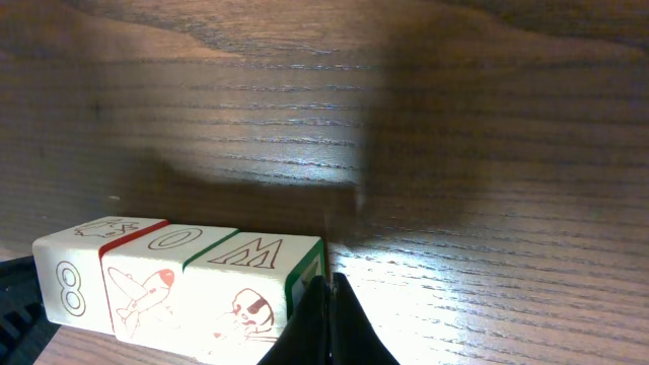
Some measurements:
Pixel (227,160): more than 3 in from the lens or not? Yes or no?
yes

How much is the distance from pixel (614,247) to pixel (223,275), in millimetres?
Best guess: 106 mm.

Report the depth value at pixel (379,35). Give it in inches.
3.6 in, roughly.

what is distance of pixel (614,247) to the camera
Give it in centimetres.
Maybe 8.9 cm.

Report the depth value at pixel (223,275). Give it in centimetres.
Roughly 8.7 cm.

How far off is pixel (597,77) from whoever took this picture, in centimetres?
Roughly 8.0 cm from the viewpoint.

